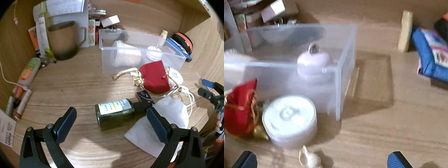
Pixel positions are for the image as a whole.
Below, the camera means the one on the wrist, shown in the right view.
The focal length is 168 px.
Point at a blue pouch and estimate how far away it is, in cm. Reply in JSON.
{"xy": [444, 61], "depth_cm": 22.0}
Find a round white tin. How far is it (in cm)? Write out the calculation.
Location: (291, 122)
Endpoints: (262, 122), (316, 122)
Apparent span = 316 - 262 = 54 px
True span ≈ 6.3 cm
Depth = focal length * true span / apparent span = 168 * 6.3 / 54 = 19.6 cm
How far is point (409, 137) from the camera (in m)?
0.19
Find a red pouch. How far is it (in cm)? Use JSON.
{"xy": [240, 106], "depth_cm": 20.0}
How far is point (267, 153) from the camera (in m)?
0.19
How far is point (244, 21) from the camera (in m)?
0.35
